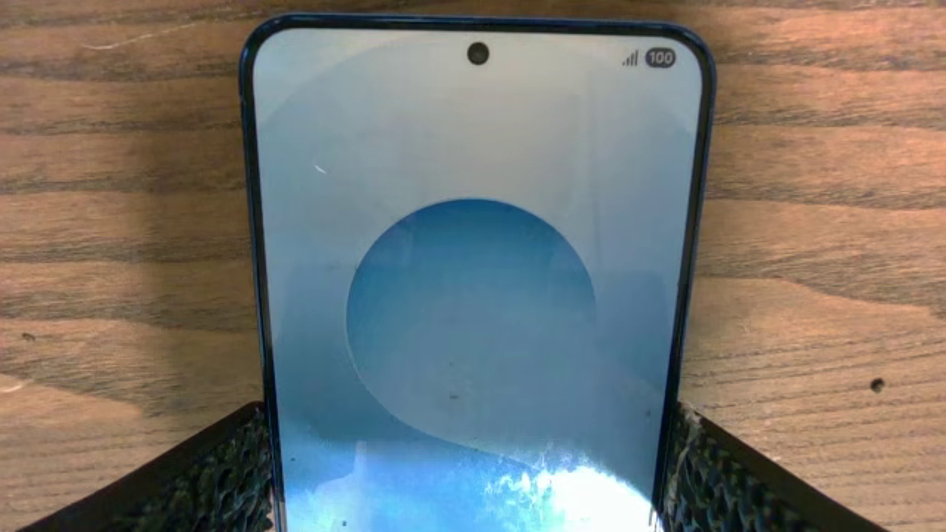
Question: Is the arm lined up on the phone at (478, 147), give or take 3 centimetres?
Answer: nope

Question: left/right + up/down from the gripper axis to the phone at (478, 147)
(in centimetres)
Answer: You'd move 0.1 centimetres to the right and 5.6 centimetres up.

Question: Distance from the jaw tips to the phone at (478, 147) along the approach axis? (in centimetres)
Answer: About 0.5 centimetres, forward only.

